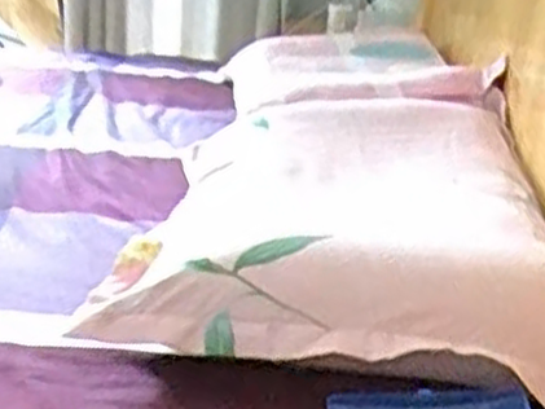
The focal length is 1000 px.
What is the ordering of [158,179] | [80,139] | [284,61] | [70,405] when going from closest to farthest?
1. [70,405]
2. [158,179]
3. [80,139]
4. [284,61]

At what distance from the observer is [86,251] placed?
1065mm

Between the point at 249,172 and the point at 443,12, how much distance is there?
0.975 m

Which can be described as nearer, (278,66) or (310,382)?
(310,382)

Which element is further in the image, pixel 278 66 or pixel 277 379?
pixel 278 66

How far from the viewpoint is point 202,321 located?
800 mm

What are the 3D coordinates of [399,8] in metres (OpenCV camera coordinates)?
(0.313, -0.485, 2.541)

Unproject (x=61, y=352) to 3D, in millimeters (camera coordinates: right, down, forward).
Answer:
(-179, 126, 838)

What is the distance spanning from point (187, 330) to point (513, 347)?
260 mm

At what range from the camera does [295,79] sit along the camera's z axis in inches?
63.71

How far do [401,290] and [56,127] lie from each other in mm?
835

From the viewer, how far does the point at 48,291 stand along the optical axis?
100.6 cm

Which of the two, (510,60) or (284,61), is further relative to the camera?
(284,61)

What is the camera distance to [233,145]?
1.313 meters

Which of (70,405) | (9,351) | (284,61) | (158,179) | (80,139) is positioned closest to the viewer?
(70,405)

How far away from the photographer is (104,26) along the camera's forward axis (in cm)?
268.9

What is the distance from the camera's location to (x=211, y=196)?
109.3 cm

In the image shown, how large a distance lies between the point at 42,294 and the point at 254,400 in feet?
1.077

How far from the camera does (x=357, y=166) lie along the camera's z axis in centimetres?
114.9

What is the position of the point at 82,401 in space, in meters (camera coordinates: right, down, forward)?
(-0.145, 0.150, 0.751)

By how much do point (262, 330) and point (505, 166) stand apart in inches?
19.10

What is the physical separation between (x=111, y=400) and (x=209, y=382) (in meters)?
0.077

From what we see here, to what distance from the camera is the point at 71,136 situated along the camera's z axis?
1.469 m
